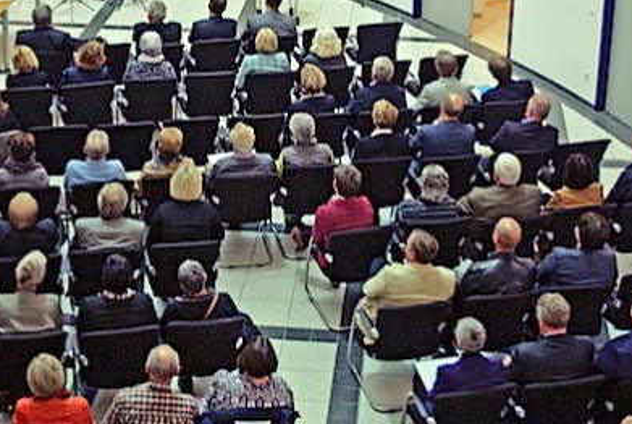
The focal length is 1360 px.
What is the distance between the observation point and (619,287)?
8.90 metres

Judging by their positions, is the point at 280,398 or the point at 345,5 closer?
the point at 280,398

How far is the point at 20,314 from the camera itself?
822 centimetres

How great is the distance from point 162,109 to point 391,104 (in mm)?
2188

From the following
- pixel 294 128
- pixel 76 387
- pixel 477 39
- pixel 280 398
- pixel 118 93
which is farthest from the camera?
pixel 477 39

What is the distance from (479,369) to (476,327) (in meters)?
0.26

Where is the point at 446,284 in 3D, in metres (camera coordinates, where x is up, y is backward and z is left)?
(-0.45, -8.62, -0.82)

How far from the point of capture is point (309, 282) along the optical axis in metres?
10.6

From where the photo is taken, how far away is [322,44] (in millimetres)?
12780

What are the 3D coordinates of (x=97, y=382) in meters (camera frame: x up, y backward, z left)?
(-1.02, -8.13, 1.31)

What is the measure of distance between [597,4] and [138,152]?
18.3 ft

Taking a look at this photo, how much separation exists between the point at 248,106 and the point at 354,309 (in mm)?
3434

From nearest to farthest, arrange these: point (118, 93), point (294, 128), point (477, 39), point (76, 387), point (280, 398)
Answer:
point (280, 398) → point (76, 387) → point (294, 128) → point (118, 93) → point (477, 39)

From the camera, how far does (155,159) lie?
33.9 feet

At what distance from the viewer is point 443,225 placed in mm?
9328

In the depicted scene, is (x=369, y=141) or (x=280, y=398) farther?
(x=369, y=141)

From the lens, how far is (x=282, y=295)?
1034cm

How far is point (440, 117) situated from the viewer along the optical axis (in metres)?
11.2

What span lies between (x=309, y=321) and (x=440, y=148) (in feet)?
6.27

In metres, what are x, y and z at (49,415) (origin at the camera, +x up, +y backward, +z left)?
(-1.07, -7.12, 1.40)

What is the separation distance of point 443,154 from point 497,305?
107 inches

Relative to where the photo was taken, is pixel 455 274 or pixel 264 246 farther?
pixel 264 246

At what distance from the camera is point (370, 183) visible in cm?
1055
